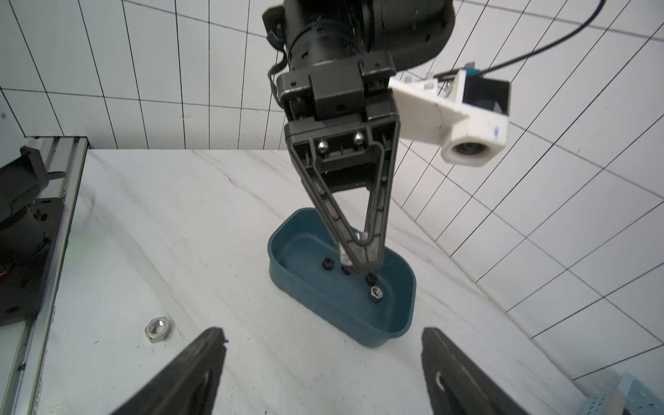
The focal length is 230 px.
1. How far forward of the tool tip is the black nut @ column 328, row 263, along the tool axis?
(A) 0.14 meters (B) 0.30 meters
(B)
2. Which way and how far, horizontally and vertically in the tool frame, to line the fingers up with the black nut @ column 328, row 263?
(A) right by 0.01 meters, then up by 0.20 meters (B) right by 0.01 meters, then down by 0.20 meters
(B)
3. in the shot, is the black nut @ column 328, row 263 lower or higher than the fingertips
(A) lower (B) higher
(B)
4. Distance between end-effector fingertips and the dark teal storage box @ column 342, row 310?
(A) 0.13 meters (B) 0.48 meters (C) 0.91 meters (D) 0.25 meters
(D)
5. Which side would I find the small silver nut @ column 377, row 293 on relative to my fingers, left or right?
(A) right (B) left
(A)
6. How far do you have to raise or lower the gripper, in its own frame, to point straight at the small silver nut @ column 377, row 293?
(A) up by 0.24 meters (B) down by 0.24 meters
(B)
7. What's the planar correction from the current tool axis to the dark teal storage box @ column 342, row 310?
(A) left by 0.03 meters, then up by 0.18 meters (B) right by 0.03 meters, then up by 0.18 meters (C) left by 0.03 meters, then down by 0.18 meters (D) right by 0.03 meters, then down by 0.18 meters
(D)
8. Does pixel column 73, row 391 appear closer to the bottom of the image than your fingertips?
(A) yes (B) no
(A)
